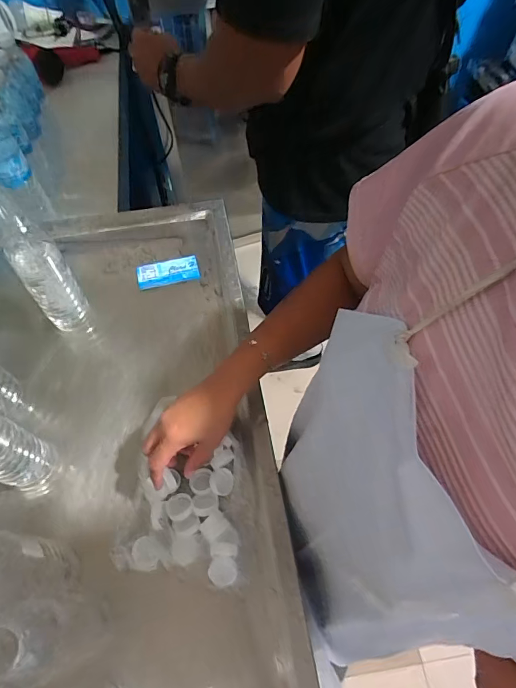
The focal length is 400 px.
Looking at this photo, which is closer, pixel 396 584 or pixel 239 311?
pixel 396 584

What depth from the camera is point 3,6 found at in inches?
42.49

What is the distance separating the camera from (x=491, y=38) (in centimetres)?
129.9

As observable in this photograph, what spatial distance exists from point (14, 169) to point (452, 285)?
71.6cm

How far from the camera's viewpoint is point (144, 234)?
71.9 centimetres

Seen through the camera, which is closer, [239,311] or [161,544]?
[161,544]

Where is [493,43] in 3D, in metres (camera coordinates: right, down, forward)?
(0.762, -0.973, 1.303)

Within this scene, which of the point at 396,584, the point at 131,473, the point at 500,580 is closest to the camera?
the point at 500,580

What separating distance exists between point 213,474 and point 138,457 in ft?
0.345

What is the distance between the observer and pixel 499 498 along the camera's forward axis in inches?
8.42

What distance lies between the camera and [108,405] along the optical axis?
597 millimetres

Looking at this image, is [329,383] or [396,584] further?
[329,383]

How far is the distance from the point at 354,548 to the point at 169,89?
725mm

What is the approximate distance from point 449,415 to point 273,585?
33.0 cm

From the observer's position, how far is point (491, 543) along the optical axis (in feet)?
0.694

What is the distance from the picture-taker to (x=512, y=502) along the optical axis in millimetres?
210

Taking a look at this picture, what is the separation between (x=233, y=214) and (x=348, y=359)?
1.711 m

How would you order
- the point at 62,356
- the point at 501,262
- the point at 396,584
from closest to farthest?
the point at 501,262
the point at 396,584
the point at 62,356

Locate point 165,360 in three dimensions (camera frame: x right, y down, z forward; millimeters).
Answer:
(-142, 26, 621)

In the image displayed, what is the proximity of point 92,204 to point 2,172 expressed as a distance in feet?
0.657

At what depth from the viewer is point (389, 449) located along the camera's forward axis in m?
0.278

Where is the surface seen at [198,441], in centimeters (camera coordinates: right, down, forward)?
(-6.7, 10.9, 45.2)

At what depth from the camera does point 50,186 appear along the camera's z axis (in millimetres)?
805
